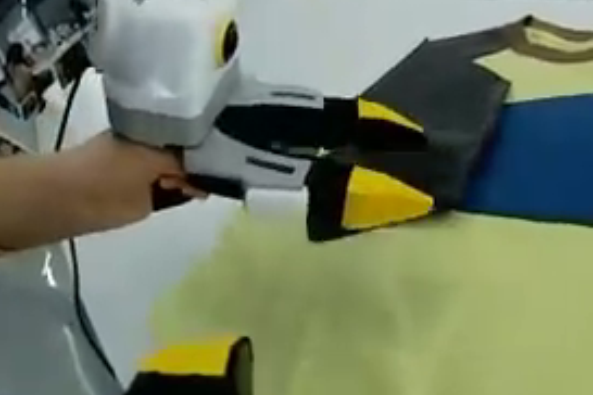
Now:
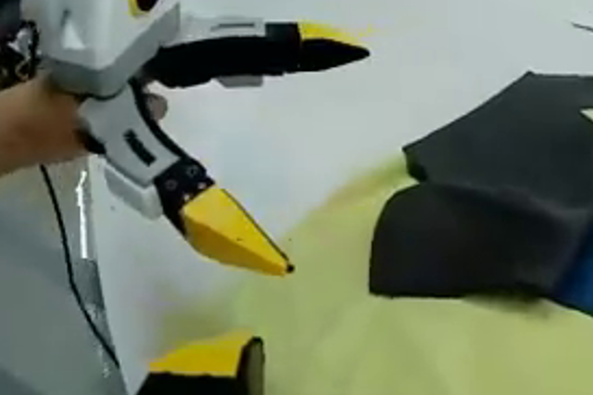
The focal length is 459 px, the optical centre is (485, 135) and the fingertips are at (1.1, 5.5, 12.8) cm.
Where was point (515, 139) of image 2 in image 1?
[414, 93]
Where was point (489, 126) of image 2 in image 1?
[391, 89]
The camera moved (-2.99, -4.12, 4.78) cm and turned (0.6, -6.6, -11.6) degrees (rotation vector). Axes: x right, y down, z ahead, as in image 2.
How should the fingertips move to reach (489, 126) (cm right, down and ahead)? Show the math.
In image 1: (391, 89)
Lens distortion: small
With the camera's turn undone = (391, 89) rotated by (-0.6, 6.6, 11.6) degrees = (455, 82)
Shift in y = 82 - 126 = -44 px
Pixels from centre = 82 - 135 = -53 px
Depth = (focal length * move down - pixels from centre * move ahead) / shift = (459 * (-4.12) - (-53) * 4.78) / (-44) = (-1891.08 - (-253.34)) / (-44) = -1637.74 / (-44) = 37.2 cm
Right of the camera = (x - centre x) * depth / focal length = (489 - 485) * 37.2 / 459 = 0.3 cm
Down from the camera = (y - centre y) * depth / focal length = (126 - 135) * 37.2 / 459 = -0.7 cm
From the fingertips = (right, down, depth) - fingertips = (0.3, -0.7, 37.2) - (1.1, 5.5, 12.8) = (-0.8, -6.2, 24.4) cm
Between the fingers? no
